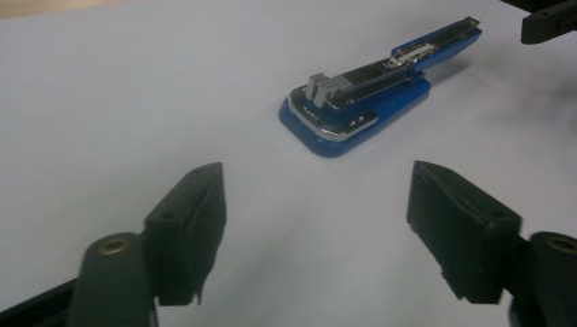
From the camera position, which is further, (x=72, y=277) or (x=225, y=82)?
(x=225, y=82)

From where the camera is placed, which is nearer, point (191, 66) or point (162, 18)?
point (191, 66)

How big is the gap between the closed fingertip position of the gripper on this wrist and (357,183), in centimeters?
8.0

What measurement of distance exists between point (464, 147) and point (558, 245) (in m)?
0.177

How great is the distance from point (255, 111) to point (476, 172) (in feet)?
0.535

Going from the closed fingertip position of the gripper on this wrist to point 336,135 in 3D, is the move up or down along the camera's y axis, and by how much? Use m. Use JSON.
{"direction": "up", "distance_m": 0.025}

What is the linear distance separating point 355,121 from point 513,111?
0.170 metres

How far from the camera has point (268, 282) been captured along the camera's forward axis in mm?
140

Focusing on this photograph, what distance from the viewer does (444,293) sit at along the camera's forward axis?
0.148m

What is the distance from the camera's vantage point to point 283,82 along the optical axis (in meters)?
0.243

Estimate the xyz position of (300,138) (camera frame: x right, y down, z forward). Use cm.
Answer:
(0.8, -1.7, 20.1)

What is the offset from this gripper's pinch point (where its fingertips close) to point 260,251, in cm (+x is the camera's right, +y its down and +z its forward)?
(-2.4, 3.7, 3.6)

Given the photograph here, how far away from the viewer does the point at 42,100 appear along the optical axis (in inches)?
7.66

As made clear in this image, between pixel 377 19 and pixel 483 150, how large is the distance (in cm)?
20.7

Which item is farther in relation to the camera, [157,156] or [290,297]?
[157,156]

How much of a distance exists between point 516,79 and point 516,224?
0.311 meters

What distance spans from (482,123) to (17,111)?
339 mm

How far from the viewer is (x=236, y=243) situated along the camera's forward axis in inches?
5.93

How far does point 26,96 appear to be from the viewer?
7.67 inches

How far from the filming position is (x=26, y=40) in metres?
0.232

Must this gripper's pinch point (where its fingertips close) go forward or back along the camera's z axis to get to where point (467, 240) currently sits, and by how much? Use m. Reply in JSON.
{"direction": "back", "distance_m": 0.041}

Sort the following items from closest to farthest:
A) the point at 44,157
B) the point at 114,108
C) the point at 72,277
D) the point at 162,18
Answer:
the point at 72,277
the point at 44,157
the point at 114,108
the point at 162,18

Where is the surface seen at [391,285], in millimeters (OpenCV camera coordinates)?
(51, 61, 147)

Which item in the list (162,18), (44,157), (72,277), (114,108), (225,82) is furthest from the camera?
(162,18)

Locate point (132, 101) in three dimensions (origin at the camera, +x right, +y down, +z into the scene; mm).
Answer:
(-109, -43, 205)

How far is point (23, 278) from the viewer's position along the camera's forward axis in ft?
0.418

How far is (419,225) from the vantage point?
0.306 feet
